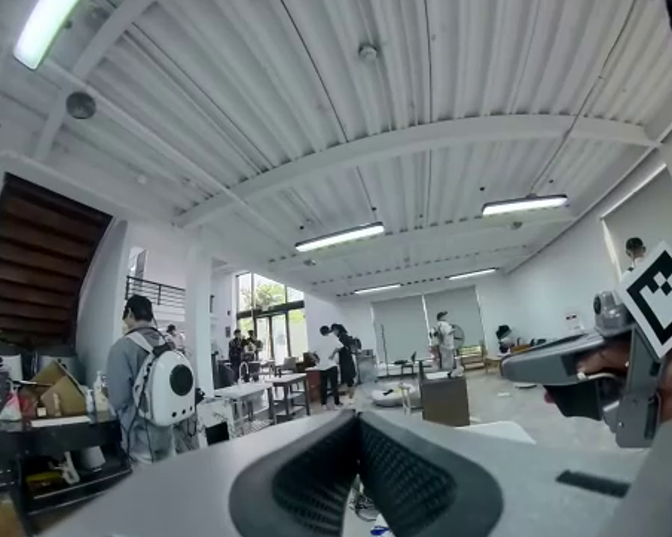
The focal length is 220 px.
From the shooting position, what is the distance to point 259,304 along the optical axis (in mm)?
5143

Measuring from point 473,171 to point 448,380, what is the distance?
233.3 cm

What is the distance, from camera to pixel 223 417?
71.23 inches

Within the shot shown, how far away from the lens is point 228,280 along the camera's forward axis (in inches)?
223.79

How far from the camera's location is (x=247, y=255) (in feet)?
11.725

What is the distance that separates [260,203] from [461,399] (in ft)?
10.141

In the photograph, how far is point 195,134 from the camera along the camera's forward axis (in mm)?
1569

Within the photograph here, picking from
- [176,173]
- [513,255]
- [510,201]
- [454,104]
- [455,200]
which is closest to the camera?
[454,104]

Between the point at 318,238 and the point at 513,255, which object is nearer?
the point at 318,238

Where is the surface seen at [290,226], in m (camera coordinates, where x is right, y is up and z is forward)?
(-0.629, 0.584, 3.137)

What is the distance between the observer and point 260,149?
6.115 feet

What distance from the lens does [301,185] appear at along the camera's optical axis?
2.369 m

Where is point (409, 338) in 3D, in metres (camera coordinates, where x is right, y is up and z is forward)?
(1.491, -1.403, 4.228)

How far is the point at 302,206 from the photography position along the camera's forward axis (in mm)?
2726

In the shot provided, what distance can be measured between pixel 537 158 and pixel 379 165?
6.044 ft

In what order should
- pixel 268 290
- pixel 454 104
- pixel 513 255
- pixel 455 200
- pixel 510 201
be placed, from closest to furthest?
1. pixel 454 104
2. pixel 510 201
3. pixel 455 200
4. pixel 513 255
5. pixel 268 290

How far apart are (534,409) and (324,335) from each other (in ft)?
12.143

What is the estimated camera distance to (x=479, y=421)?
202.2 cm

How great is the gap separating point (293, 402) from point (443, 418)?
2.913m

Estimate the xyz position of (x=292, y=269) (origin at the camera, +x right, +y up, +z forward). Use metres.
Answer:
(-0.803, -0.019, 4.112)

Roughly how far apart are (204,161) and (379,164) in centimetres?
163.4

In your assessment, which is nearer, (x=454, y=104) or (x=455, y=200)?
(x=454, y=104)

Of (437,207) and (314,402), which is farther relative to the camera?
(314,402)
